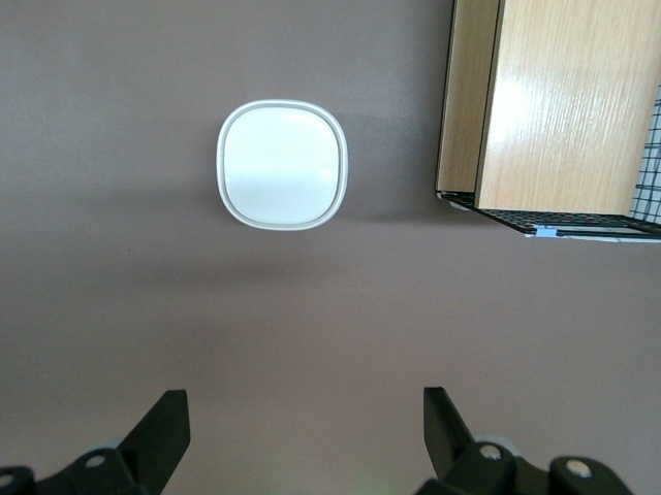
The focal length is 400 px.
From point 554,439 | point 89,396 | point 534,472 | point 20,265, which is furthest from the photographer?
point 554,439

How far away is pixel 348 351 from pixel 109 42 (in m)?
0.519

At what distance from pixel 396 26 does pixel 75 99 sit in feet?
1.361

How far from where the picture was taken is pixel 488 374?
617mm

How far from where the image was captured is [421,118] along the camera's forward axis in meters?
0.519

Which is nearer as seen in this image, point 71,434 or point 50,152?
point 50,152

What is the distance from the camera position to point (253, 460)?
643 mm

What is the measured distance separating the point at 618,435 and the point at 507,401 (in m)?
0.206

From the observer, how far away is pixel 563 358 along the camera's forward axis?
0.614 meters

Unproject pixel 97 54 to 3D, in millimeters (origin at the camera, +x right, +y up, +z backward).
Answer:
(-295, 242, -489)

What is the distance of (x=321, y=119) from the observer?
0.389 metres

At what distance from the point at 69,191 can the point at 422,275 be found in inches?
19.62

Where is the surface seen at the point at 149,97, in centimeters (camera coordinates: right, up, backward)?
(-23.7, 19.3, -50.3)

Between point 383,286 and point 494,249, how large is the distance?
16.6 cm

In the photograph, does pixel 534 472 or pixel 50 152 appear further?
pixel 50 152

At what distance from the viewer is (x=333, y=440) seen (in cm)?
63.8

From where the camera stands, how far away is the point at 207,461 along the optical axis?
2.101ft

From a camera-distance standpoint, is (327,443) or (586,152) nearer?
(586,152)

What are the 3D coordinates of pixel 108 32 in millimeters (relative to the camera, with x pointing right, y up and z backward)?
(-277, 266, -483)

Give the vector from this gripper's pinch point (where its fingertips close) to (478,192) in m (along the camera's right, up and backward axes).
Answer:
(0.150, 0.108, -0.232)

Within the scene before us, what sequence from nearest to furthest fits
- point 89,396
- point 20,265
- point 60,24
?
1. point 60,24
2. point 20,265
3. point 89,396

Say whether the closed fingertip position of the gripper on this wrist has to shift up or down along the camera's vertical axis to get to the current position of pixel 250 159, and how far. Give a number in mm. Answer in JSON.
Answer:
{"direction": "up", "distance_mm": 142}

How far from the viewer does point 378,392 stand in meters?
0.618

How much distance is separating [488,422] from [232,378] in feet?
1.352

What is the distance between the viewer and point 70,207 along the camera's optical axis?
1.754ft

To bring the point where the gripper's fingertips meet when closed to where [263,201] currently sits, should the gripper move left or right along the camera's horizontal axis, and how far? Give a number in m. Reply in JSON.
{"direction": "left", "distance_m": 0.062}

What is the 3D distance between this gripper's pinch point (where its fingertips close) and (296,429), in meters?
0.533
